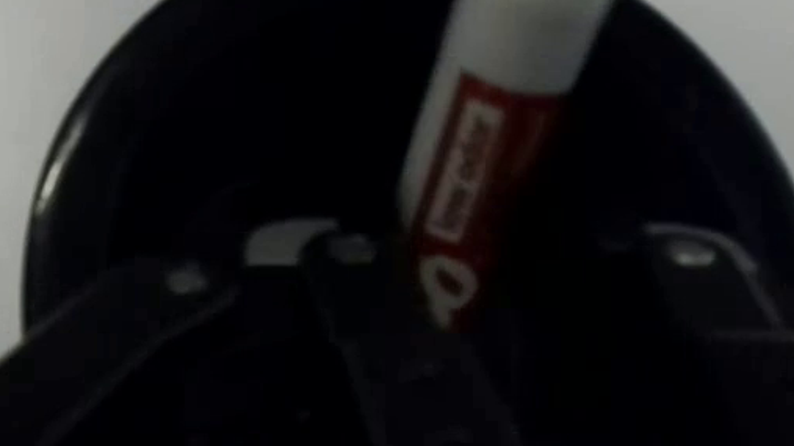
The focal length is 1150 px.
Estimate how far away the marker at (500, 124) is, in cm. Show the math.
True span ~ 1.6 cm
Edge pixels: (425, 100), (546, 140)
Apparent span = sqrt((546 - 425)**2 + (140 - 100)**2) = 127 px
Depth = focal length * true span / apparent span = 1150 * 1.6 / 127 = 14.5 cm
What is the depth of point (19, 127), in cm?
23.9
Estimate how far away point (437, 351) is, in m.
0.102
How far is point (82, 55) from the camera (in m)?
0.246
